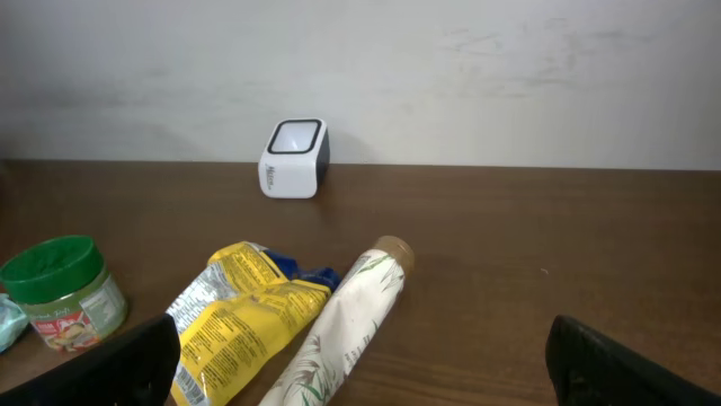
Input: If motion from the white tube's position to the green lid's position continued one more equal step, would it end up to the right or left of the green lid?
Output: Left
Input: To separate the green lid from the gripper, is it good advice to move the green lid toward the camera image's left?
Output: Yes
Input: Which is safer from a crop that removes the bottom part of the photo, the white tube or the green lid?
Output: The green lid
